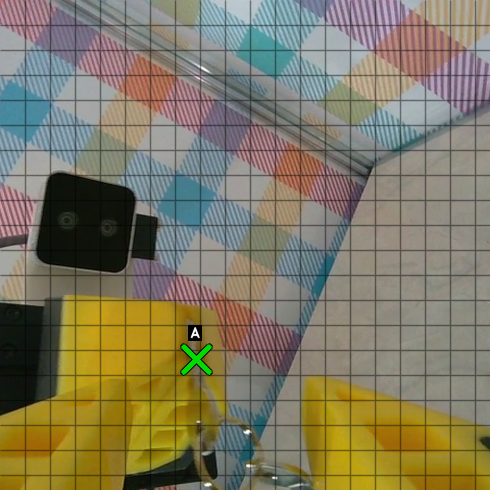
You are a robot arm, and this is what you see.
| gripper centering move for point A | 0.5 cm left, then 0.3 cm up. |
